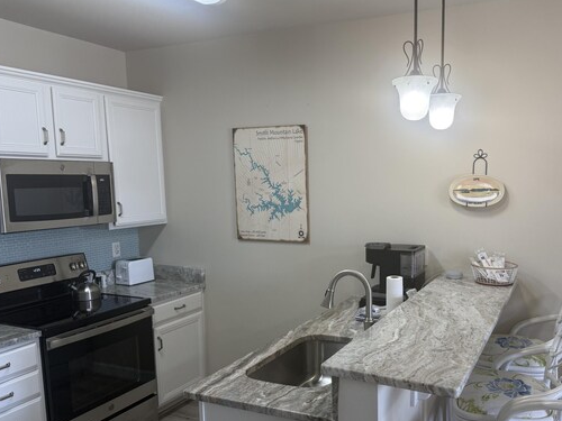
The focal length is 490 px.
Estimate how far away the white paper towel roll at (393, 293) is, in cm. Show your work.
Endpoints: (390, 275), (390, 311)
Real span ≈ 16.3 cm
Span in the image = 311 - 275 = 36 px
Depth = focal length * real span / span in the image = 490 * 16.3 / 36 = 221.9 cm
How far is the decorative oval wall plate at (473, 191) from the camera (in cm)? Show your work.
Endpoints: (448, 191), (506, 191)
Real span ≈ 32.1 cm
Span in the image = 506 - 448 = 58 px
Depth = focal length * real span / span in the image = 490 * 32.1 / 58 = 271.2 cm
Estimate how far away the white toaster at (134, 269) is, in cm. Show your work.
Endpoints: (114, 271), (154, 271)
Real span ≈ 28.9 cm
Span in the image = 154 - 114 = 40 px
Depth = focal length * real span / span in the image = 490 * 28.9 / 40 = 354.0 cm
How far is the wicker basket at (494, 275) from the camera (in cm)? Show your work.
Endpoints: (472, 275), (517, 273)
Real span ≈ 23.4 cm
Span in the image = sqrt((517 - 472)^2 + (275 - 273)^2) = 45 px
Depth = focal length * real span / span in the image = 490 * 23.4 / 45 = 254.8 cm
